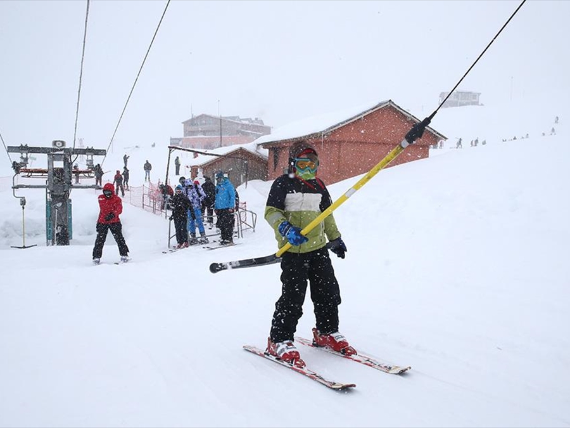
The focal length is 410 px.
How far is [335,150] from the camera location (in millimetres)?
21081

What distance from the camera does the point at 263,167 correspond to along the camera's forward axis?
28.9 metres

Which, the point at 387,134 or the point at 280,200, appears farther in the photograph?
the point at 387,134

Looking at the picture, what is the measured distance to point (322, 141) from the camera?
21.0 m

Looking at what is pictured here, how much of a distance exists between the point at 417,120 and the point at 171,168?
2966cm

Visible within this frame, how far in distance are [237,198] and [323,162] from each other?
1005 cm

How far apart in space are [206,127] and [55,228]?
5282 centimetres

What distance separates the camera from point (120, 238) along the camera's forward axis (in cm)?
937

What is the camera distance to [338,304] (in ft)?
12.0

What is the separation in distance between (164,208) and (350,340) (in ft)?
57.8

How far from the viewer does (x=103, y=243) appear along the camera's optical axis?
29.9 feet

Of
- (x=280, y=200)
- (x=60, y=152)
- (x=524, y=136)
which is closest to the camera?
(x=280, y=200)

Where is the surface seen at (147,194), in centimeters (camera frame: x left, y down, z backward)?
(829, -118, -2507)

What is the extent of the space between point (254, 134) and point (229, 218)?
5700 centimetres

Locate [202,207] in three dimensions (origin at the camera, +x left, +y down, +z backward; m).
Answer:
(2.57, -0.22, -12.87)

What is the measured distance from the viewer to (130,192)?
28862 millimetres

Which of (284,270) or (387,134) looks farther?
(387,134)

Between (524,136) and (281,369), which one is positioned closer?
(281,369)

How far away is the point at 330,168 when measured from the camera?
21170 mm

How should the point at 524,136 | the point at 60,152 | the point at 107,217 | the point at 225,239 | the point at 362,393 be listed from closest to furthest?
the point at 362,393
the point at 107,217
the point at 225,239
the point at 60,152
the point at 524,136

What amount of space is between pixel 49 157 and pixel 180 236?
241 inches

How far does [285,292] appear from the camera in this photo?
352 centimetres

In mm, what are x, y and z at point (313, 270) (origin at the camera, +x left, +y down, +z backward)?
(-257, 502, -3643)
